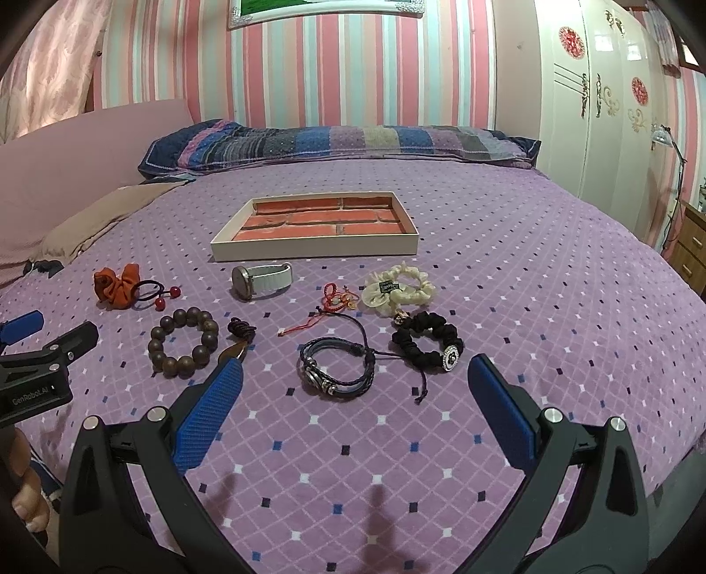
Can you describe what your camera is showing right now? A gripper with blue pads is held over a bed with a purple patterned cover, where small accessories are laid out in front of a shallow tray with a brick pattern inside, with a striped wall and pale wardrobe behind.
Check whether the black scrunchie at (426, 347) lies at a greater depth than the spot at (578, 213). no
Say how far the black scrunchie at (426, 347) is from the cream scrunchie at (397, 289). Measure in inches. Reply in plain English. I get 2.7 inches.
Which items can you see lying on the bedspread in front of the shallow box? Scrunchies, bracelets, a watch, hair ties, red cord
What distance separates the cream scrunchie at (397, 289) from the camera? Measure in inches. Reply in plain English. Looks like 11.4 inches.
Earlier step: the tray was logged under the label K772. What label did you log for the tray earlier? The tray was logged under the label K772.
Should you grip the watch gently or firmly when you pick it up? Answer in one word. Gently
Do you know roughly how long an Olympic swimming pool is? 50 metres
